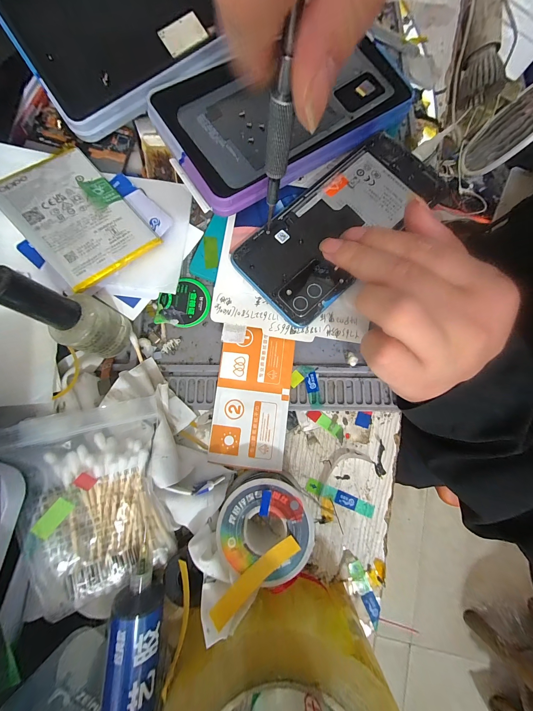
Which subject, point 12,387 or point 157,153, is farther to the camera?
point 157,153

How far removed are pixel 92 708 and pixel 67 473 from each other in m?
0.125

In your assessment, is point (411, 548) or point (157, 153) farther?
point (411, 548)

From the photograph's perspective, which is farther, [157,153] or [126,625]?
[157,153]

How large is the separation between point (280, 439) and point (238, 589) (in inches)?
3.16

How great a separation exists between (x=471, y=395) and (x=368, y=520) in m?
0.106

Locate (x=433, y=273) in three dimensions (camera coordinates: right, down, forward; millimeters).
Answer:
(88, -44, 136)

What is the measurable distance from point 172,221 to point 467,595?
1262 millimetres

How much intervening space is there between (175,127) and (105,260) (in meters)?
0.108

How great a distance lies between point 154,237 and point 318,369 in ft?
0.478

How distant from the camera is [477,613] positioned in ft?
2.515

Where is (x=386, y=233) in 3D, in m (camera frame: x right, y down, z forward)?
(0.074, -0.074, 0.156)

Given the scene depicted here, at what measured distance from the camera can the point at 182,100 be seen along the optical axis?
0.603 ft

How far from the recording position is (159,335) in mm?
185

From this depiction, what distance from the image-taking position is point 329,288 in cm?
17.7

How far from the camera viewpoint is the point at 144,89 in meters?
0.176

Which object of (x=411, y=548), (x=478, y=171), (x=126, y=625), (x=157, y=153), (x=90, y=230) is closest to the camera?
(x=126, y=625)

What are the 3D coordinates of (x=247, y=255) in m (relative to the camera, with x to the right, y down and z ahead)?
(-0.013, -0.071, 0.180)

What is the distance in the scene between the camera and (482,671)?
781 mm

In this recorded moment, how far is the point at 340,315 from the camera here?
184mm

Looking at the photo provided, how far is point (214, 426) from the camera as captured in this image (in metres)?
0.173

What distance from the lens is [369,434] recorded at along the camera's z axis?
0.182 m

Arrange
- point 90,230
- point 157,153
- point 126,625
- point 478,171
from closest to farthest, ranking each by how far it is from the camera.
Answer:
point 126,625 → point 90,230 → point 157,153 → point 478,171
